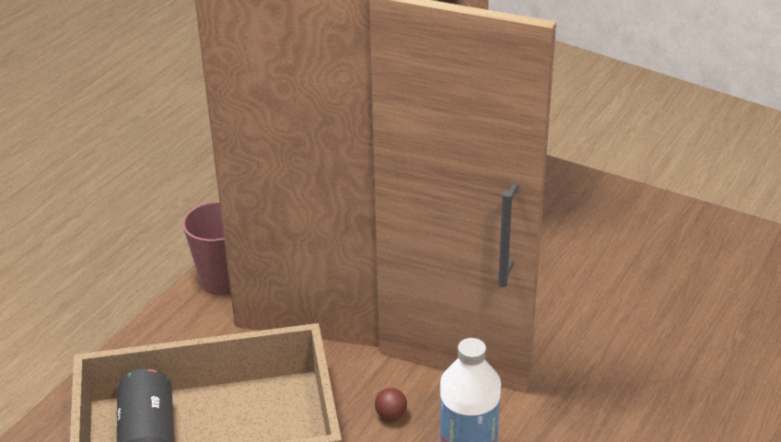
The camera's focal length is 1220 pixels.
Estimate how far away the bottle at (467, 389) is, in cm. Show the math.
Real size ≈ 6.6 cm
Edge pixels: (440, 389), (500, 389)
Apparent size = 500 - 440 = 60 px
Depth = focal length * real size / apparent size = 1220 * 6.6 / 60 = 134.2 cm
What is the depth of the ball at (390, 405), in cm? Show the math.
Real size ≈ 3.8 cm
Edge pixels: (390, 388), (390, 420)
Apparent size = 420 - 388 = 32 px
Depth = focal length * real size / apparent size = 1220 * 3.8 / 32 = 144.9 cm
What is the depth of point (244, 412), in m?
1.496
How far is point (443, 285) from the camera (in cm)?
147.1
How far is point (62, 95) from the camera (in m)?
3.894
